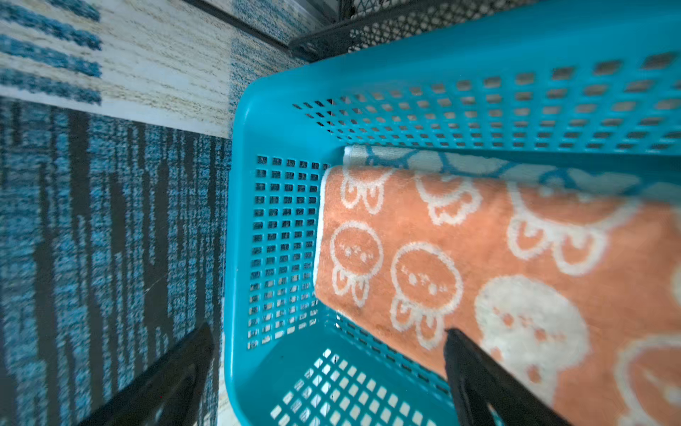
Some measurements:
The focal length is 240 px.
1. How far is the pale blue-printed towel @ (460, 162) displaced sideways from the gripper fingers?
Right 94mm.
2. By how much should the gripper move forward to bring its tips level with the pale blue-printed towel @ (460, 162)?
99mm.
3. vertical offset of the pale blue-printed towel @ (460, 162) from the tool axis in the end effector's frame?
Up 39mm.
